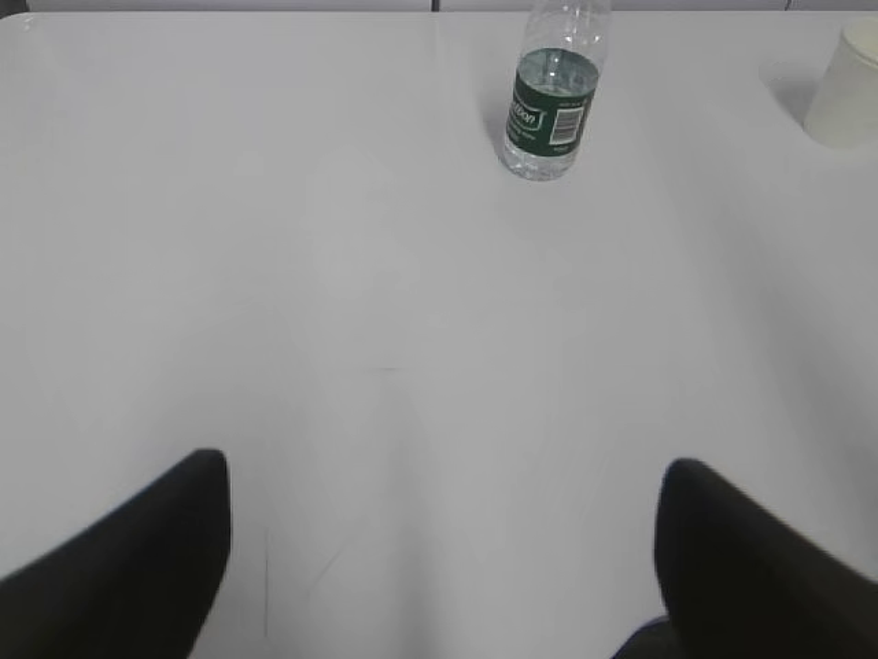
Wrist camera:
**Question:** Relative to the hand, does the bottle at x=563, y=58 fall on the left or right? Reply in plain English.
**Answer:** Right.

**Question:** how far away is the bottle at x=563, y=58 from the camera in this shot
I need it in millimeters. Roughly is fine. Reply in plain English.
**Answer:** The camera is 439 mm from the bottle at x=563, y=58.

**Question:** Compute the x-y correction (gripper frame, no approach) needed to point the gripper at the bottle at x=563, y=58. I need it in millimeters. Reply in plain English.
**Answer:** The in-plane displacement from the gripper axis to the bottle at x=563, y=58 amounts to 76 mm to the right and 65 mm up.

